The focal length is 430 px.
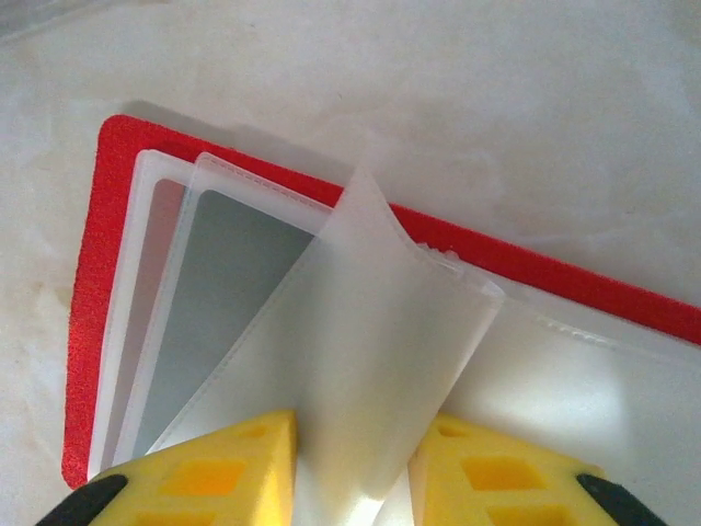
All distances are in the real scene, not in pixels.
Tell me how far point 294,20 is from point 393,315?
6.2 centimetres

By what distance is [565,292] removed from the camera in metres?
0.081

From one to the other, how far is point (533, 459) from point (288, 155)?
0.238 feet

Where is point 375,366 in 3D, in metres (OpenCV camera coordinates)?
(0.005, 0.019, 0.081)

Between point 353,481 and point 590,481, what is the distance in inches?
1.76

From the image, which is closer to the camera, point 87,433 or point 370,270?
point 370,270

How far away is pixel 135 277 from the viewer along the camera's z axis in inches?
3.86

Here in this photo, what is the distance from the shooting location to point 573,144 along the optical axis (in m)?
0.079

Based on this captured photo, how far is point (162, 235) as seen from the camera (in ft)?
0.308

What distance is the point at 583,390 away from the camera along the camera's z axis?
0.079 metres

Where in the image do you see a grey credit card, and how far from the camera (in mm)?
(225, 301), 95 mm

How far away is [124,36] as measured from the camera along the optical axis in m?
0.094

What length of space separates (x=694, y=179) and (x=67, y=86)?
5.21 inches

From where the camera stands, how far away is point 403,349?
7.9 centimetres

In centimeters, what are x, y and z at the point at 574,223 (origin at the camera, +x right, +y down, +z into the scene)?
(4.2, -0.8, 8.1)

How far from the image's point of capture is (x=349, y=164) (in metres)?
0.089

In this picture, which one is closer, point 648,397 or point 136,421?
point 648,397
